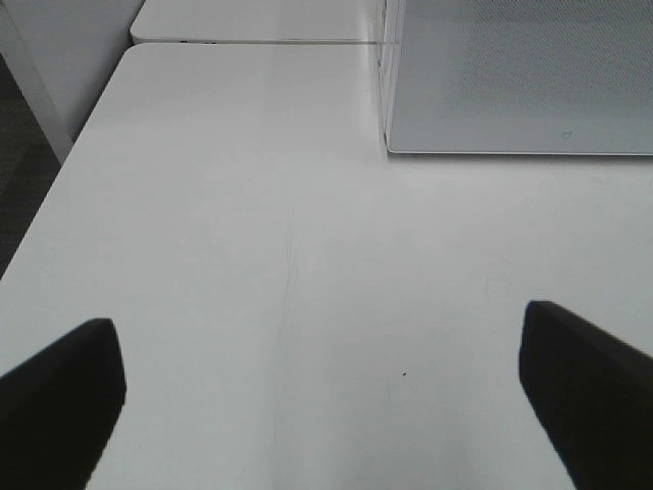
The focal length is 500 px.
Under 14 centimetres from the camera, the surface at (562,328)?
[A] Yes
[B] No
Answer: A
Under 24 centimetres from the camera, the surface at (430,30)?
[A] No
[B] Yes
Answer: A
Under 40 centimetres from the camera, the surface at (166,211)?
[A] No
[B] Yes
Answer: A
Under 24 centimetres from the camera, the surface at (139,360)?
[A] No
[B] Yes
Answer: A
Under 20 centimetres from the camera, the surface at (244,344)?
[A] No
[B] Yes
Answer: A
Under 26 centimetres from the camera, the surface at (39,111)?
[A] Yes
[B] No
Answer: B
